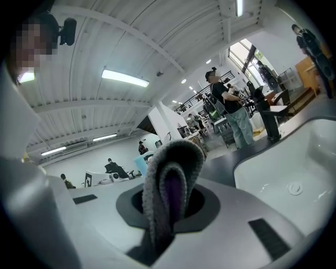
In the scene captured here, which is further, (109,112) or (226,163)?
(109,112)

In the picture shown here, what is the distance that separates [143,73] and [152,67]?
30.4 centimetres

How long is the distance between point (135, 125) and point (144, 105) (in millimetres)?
1645

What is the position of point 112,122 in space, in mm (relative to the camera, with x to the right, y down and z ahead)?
(-2649, -594, 3131)

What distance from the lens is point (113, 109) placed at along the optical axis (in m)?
2.502

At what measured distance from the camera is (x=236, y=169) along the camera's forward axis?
8.55 inches

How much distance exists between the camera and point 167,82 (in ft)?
8.863

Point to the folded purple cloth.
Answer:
(167, 183)

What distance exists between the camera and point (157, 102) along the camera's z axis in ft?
10.386

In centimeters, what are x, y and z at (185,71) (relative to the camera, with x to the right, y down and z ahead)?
(54.2, -223.3, 229.9)

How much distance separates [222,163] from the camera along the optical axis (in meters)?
0.302

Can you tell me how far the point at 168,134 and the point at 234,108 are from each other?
3240mm

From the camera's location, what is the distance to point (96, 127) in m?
2.693

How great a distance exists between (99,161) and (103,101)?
11.769 ft

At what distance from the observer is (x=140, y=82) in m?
1.763

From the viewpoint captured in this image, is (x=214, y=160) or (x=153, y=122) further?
(x=153, y=122)

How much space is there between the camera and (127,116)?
11.339 feet

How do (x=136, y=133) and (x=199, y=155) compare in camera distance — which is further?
(x=136, y=133)
